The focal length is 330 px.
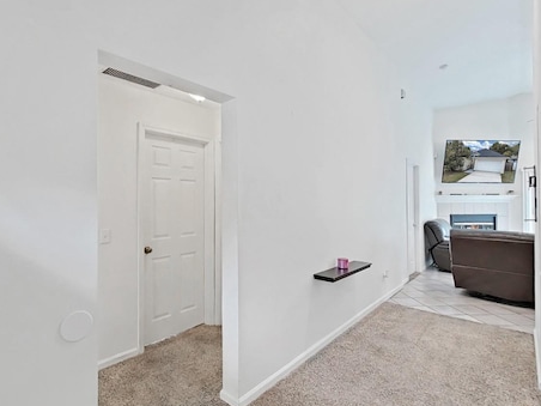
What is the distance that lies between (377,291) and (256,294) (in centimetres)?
247

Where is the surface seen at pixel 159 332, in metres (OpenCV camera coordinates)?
(-1.09, 1.26, 3.10)

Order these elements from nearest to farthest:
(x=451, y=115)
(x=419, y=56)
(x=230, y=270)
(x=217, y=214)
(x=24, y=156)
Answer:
(x=24, y=156) → (x=230, y=270) → (x=217, y=214) → (x=419, y=56) → (x=451, y=115)

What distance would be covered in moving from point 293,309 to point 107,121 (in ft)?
7.03

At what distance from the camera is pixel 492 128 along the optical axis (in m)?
7.43

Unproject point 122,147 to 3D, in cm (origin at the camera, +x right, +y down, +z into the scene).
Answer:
(-128, -47, 268)

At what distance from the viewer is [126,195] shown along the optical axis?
107 inches

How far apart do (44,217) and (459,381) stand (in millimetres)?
2894

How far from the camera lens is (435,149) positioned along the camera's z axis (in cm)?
763

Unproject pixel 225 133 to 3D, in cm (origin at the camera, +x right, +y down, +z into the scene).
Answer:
(-31, -46, 215)

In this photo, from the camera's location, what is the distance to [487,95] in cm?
701

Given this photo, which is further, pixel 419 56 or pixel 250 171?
pixel 419 56

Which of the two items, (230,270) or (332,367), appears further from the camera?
(332,367)

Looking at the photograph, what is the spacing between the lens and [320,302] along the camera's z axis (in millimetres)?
2957

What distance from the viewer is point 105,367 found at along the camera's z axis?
8.27ft

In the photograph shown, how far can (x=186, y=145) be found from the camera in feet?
11.0

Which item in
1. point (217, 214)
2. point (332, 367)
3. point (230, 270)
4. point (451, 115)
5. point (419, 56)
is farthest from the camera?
point (451, 115)

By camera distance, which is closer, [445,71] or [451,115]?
[445,71]

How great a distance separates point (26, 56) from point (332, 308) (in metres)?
2.94

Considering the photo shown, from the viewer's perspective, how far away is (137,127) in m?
2.79

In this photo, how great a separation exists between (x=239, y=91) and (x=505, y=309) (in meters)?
4.29

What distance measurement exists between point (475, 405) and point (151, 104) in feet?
10.9

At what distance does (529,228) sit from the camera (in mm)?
7417
